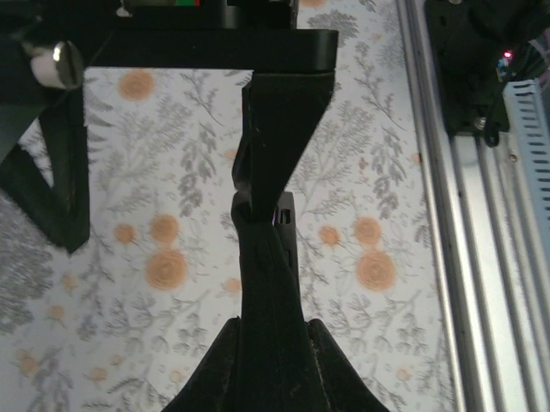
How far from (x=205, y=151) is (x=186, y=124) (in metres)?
0.041

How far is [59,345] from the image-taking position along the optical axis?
32.7 cm

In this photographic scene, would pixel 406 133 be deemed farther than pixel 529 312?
Yes

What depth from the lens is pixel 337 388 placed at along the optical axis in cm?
6.2

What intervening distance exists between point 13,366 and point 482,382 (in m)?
0.418

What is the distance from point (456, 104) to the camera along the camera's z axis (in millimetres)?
424

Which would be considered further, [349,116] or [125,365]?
[349,116]

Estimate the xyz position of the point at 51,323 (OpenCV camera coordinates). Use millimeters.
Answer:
(-204, 107, 332)

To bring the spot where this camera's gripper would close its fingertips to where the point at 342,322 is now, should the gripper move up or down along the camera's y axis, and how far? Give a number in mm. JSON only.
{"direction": "down", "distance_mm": 75}

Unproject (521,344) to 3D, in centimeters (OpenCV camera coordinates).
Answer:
(23.1, 13.0, 35.1)

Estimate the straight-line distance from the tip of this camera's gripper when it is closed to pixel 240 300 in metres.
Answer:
0.264

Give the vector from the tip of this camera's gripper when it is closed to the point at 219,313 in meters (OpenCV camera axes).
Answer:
(-0.051, 0.066, 0.250)

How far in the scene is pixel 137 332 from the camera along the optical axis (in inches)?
13.18

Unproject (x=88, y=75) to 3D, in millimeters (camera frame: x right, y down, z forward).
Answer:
(-215, -150, 419)

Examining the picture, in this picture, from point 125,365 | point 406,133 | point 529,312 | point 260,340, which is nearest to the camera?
point 260,340

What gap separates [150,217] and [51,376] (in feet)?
0.535

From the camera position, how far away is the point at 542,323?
1.173ft

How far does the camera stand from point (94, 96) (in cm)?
41.0

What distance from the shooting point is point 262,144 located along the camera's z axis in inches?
3.91

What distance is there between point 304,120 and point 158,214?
30.7 centimetres

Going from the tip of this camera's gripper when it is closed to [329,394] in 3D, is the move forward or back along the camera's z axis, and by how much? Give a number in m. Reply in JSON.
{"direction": "back", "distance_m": 0.035}

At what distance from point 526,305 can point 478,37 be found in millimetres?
276

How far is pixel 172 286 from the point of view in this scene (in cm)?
35.0

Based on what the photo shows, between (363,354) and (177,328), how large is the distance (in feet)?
0.564

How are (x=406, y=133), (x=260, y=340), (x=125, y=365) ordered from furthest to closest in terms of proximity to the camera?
(x=406, y=133) → (x=125, y=365) → (x=260, y=340)

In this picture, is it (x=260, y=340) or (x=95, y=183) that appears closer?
(x=260, y=340)

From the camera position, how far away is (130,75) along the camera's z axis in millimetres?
422
